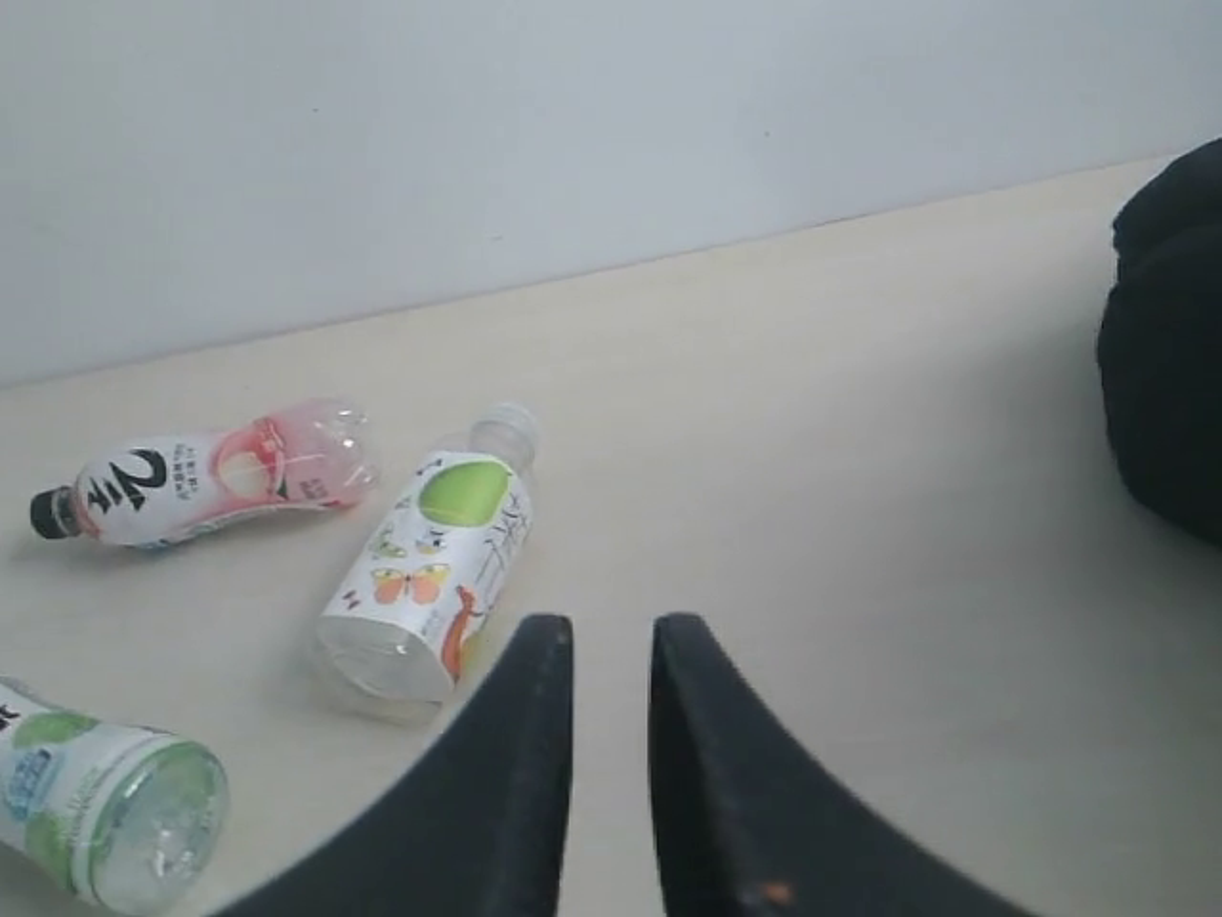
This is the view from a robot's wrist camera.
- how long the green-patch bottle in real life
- Roughly 180 millimetres
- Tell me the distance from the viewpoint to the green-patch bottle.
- Roughly 444 millimetres
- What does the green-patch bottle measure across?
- Roughly 71 millimetres
